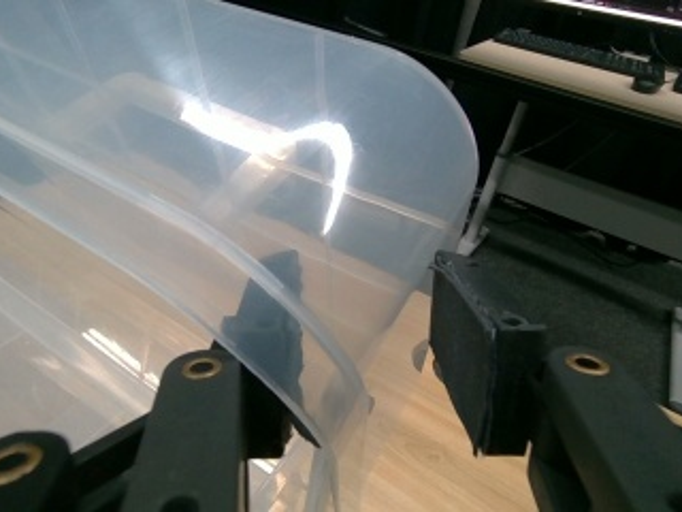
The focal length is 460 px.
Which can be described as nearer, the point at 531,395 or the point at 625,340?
the point at 531,395

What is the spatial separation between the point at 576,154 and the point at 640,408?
191.0 cm

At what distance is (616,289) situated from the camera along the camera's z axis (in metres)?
1.737

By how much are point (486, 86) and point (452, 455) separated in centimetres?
86.4

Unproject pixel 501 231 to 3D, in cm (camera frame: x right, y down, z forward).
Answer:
(66.8, -10.2, 194.9)

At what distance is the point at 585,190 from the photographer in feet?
5.096

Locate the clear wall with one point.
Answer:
(197, 214)

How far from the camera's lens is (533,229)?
1.998 meters

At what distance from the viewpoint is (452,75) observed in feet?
3.376

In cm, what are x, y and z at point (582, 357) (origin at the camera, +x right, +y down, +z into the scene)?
(3.7, 1.5, 7.2)

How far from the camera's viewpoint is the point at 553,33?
1.483 m

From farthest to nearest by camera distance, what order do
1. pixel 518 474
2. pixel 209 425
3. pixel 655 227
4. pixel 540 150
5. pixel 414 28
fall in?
pixel 414 28, pixel 540 150, pixel 655 227, pixel 518 474, pixel 209 425

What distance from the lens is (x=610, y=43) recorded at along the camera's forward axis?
140.4 centimetres

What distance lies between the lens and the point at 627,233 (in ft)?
5.095

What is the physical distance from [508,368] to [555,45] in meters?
1.451

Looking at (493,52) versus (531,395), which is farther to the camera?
(493,52)

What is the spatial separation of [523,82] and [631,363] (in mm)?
973

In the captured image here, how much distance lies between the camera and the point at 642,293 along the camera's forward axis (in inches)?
68.38
